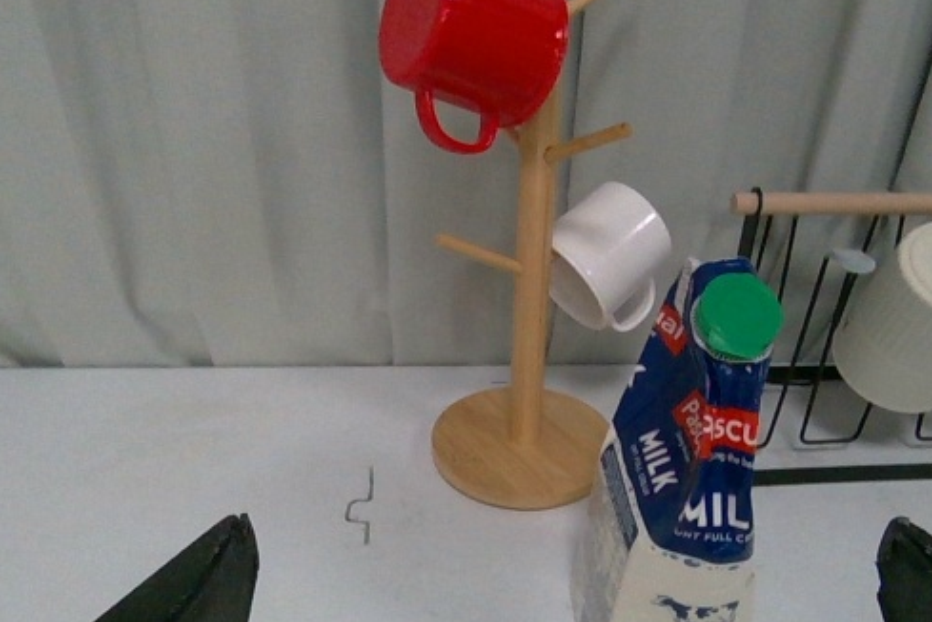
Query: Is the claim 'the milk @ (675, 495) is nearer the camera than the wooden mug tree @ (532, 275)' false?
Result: no
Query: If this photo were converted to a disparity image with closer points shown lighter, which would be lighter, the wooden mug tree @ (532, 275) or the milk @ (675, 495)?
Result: the milk
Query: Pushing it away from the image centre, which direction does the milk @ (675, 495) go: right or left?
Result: right
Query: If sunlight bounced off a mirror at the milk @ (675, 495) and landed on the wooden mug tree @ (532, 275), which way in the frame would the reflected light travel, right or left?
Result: left
